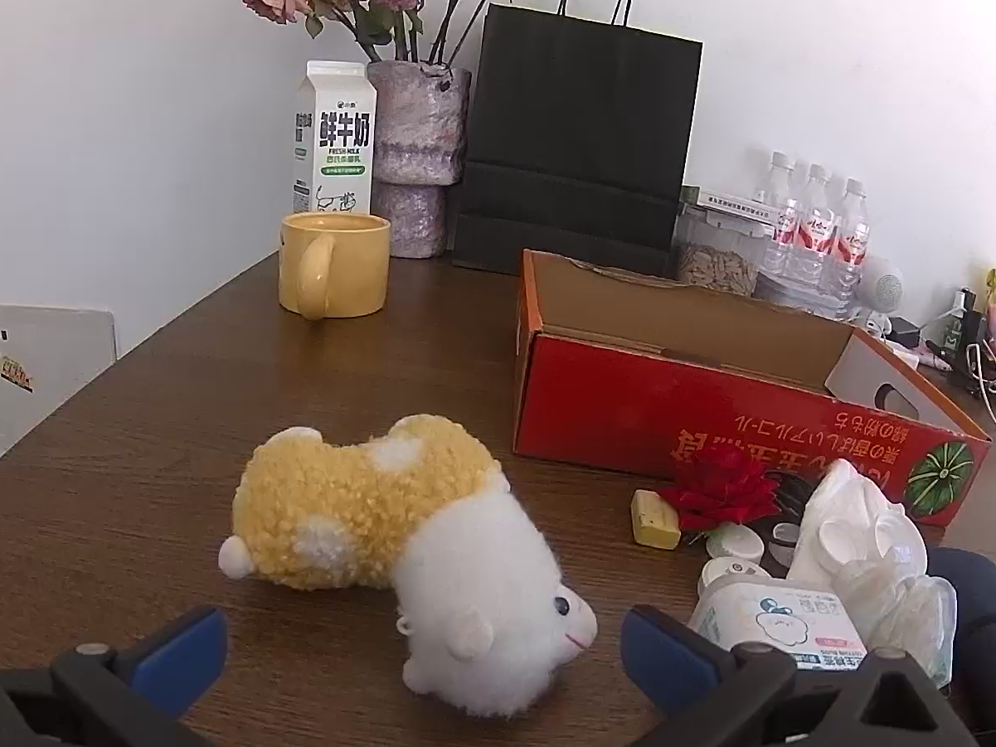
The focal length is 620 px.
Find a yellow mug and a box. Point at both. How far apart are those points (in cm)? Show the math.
Yellow mug: at (333, 254), depth ≈ 47.4 cm
Box: at (633, 370), depth ≈ 29.9 cm
Difference across the image ≈ 21.4 cm
Depth difference = 47.4 - 29.9 = 17.5 cm
Total distance = √(difference across the image² + depth difference²) = √(21.4² + 17.5²) = 27.6 cm
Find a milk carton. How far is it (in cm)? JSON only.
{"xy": [337, 100], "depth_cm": 58.0}
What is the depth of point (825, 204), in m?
0.667
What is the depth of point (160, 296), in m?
0.901
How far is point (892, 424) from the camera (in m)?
0.287
